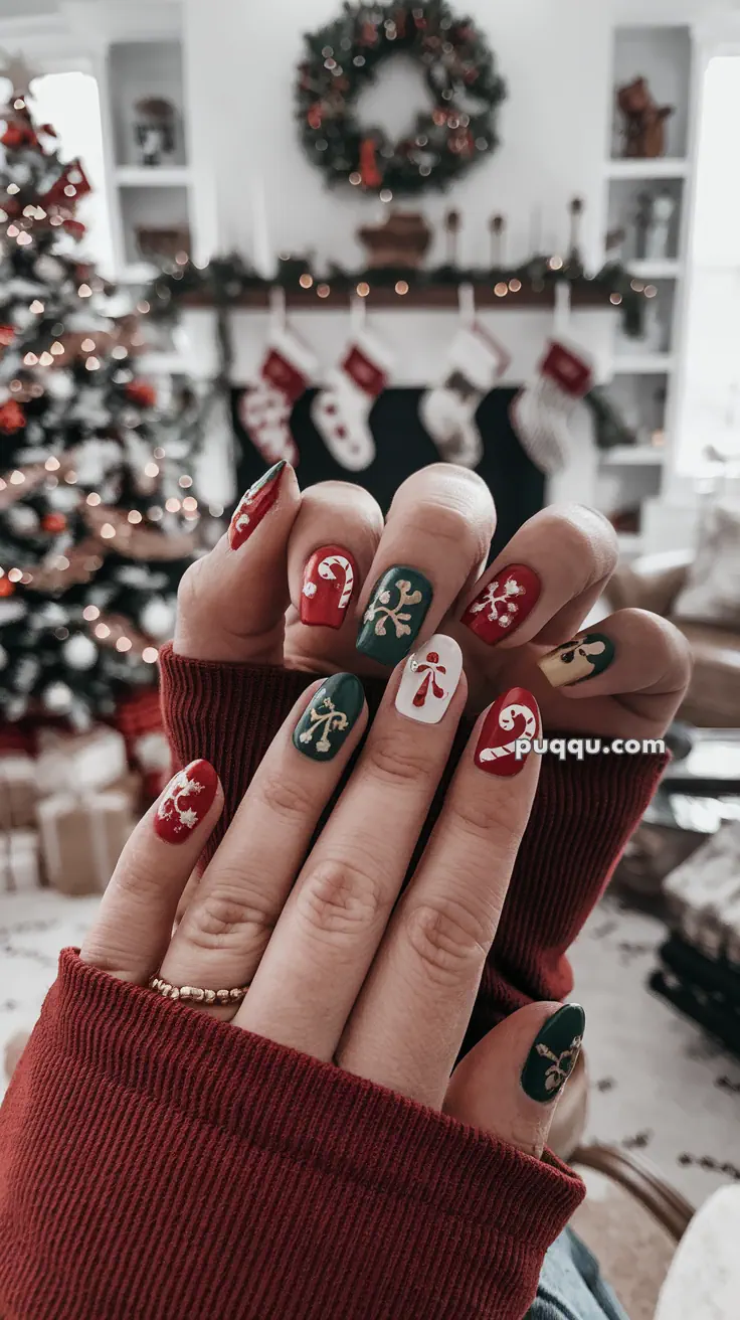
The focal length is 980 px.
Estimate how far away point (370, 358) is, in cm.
270.5
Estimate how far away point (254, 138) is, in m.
2.777
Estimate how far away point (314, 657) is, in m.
0.519
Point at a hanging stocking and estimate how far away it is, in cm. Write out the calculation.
Location: (464, 394)
Opposite edges: (446, 461), (482, 326)
Span in the image = sqrt((482 - 446)^2 + (461 - 326)^2) = 140 px
Actual span: about 38.6 cm
Distance = focal length * actual span / span in the image = 980 * 38.6 / 140 = 270.2 cm
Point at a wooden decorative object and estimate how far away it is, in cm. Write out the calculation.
Location: (642, 122)
Opposite edges: (634, 78), (650, 159)
Span in the image = sqrt((650 - 634)^2 + (159 - 78)^2) = 83 px
Actual span: about 23.2 cm
Distance = focal length * actual span / span in the image = 980 * 23.2 / 83 = 273.9 cm
